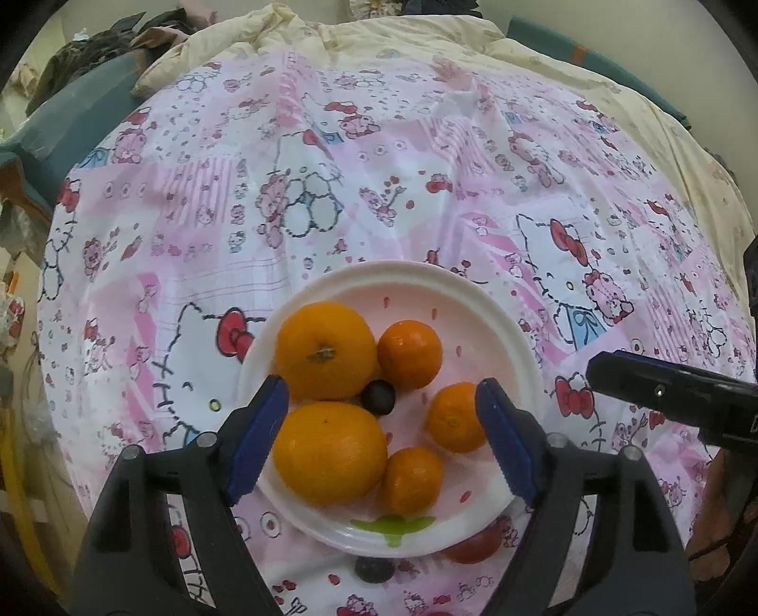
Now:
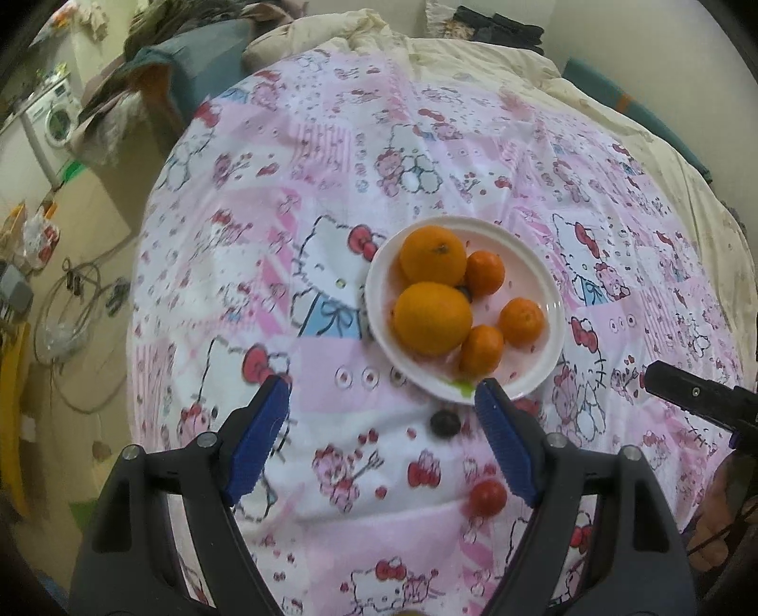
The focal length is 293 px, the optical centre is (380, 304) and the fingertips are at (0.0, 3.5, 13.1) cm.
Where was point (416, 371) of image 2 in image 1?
[322, 525]
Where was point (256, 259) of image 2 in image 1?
[121, 389]
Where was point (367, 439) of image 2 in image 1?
[283, 588]
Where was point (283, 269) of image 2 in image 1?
[145, 402]
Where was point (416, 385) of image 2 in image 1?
[325, 543]
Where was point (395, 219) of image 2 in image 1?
[278, 286]
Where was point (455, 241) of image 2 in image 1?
[348, 327]
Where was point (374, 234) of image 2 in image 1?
[250, 319]
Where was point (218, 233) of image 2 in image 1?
[88, 354]
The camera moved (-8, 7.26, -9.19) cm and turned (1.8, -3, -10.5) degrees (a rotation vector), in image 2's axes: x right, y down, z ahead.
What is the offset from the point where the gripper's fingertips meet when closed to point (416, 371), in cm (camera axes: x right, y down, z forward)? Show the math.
Same point in image 1: (322, 525)
Lens distortion: too large to triangulate
Depth ≈ 22.4 cm
Right of the camera ≈ 2.8 cm
Down from the camera ≈ 5.3 cm
Offset = (right, down, depth) − fingertips = (2.8, 5.3, 22.4) − (0.0, 3.5, 13.1) = (2.8, 1.8, 9.3) cm
If I closed now, would that point be between the fingertips? no
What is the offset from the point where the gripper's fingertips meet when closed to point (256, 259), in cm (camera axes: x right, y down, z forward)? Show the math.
Same point in image 1: (121, 389)
Lens distortion: too large to triangulate
Depth ≈ 24.4 cm
Right of the camera ≈ -11.2 cm
Down from the camera ≈ -4.0 cm
Offset = (right, down, depth) − fingertips = (-11.2, -4.0, 24.4) − (0.0, 3.5, 13.1) = (-11.2, -7.5, 11.3) cm
If I closed now, would that point be between the fingertips? no
